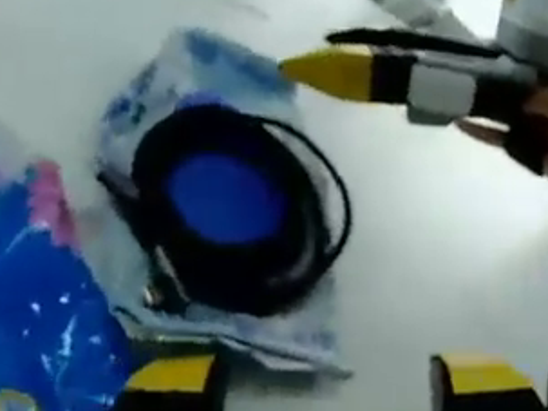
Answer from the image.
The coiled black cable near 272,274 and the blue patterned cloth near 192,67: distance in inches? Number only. 5.4
